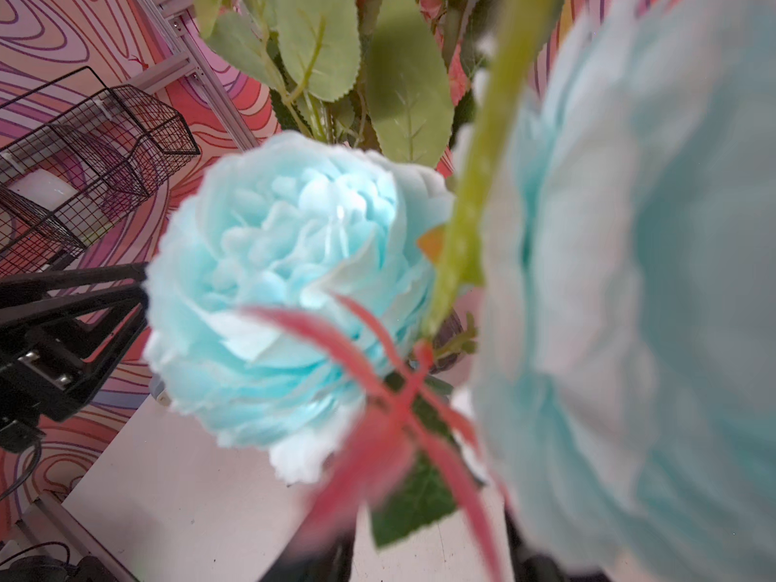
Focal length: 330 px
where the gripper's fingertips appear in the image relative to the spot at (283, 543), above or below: Above.
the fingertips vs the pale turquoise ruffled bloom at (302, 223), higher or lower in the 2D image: Lower.
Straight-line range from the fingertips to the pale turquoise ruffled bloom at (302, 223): 75 mm.
